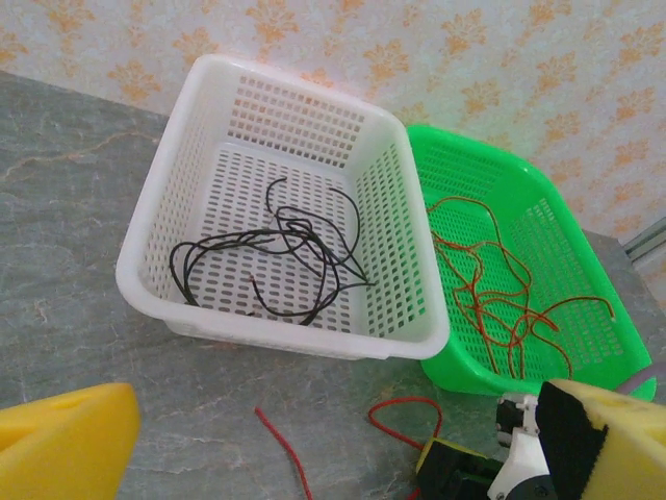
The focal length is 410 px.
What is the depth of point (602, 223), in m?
0.758
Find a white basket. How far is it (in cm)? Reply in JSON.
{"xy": [248, 125], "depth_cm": 52.4}
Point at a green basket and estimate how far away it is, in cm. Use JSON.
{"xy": [539, 229], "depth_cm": 59.0}
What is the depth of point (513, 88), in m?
0.536
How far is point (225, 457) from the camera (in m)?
0.324
